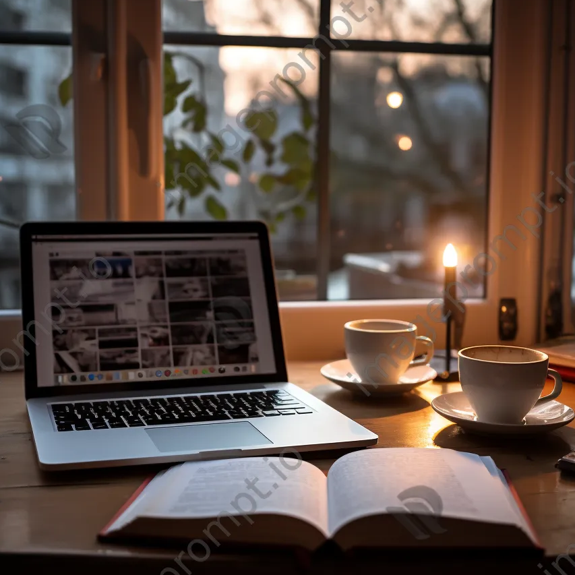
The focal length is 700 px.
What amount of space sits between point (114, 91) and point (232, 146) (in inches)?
10.8

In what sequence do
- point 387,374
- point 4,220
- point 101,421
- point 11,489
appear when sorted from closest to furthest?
1. point 11,489
2. point 101,421
3. point 387,374
4. point 4,220

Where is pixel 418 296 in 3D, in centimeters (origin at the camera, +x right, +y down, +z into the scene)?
(29, 2, 157)

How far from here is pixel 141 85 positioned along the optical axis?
133 centimetres

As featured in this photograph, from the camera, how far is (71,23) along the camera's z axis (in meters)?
1.34

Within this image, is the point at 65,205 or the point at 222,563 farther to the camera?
the point at 65,205

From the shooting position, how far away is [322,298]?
4.97 ft

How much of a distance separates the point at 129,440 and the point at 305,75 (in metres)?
0.90

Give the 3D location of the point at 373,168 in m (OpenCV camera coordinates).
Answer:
(0.19, -0.26, 1.51)

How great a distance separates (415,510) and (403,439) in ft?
0.93

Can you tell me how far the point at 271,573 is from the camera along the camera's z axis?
59cm

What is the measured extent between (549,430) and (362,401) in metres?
0.31

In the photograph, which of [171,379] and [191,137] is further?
[191,137]

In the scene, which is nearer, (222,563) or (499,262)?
(222,563)

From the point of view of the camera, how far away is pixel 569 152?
4.82 feet

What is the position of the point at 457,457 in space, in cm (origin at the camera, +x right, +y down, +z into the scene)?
(19, 19, 76)

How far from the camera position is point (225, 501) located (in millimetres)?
648

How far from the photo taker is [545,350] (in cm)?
127

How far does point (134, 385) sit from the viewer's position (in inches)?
42.7

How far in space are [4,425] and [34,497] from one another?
288 mm

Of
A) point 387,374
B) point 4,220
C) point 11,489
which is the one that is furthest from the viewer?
point 4,220

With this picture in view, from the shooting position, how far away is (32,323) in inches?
42.2

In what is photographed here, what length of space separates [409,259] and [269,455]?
2.76 ft
